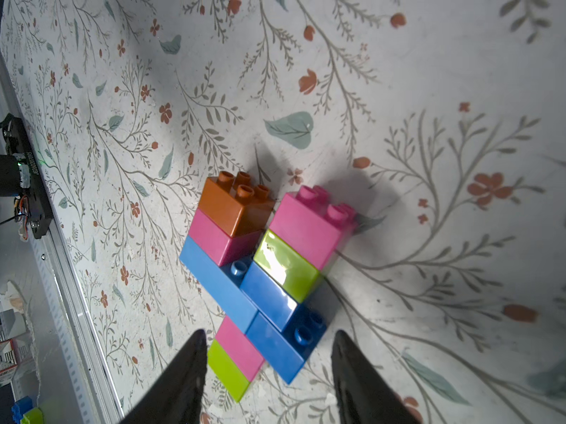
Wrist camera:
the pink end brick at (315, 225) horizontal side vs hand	right
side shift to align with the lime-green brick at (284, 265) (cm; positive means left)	-0.6
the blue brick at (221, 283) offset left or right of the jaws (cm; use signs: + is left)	3.0
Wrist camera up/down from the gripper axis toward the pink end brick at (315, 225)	up
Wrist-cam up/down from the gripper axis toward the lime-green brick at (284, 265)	up
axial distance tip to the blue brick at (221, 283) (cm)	4.3
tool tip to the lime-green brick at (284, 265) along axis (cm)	3.0
